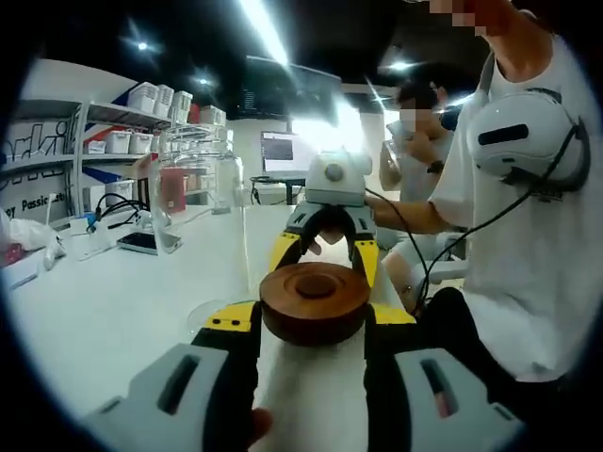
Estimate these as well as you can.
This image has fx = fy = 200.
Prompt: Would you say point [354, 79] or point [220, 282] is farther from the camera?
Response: point [354, 79]

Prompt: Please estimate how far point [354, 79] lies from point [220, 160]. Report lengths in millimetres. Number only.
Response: 4053

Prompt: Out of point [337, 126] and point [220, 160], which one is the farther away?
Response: point [337, 126]

